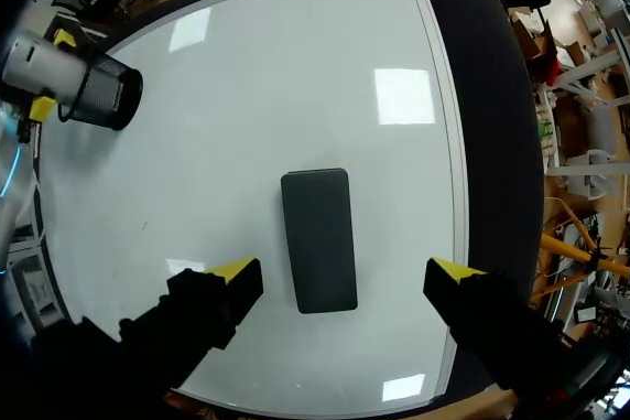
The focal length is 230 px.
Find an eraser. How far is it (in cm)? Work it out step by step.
Position in the image: (321, 237)
Opposite edges: (288, 243), (353, 238)
Size in pixels = sqrt((353 - 288)^2 + (243 - 238)^2) = 65 px
Real size: about 4.6 cm
Depth = focal length * real size / size in pixels = 230 * 4.6 / 65 = 16.3 cm
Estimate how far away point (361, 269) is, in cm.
19.7
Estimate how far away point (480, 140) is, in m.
0.202
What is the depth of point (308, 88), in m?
0.196
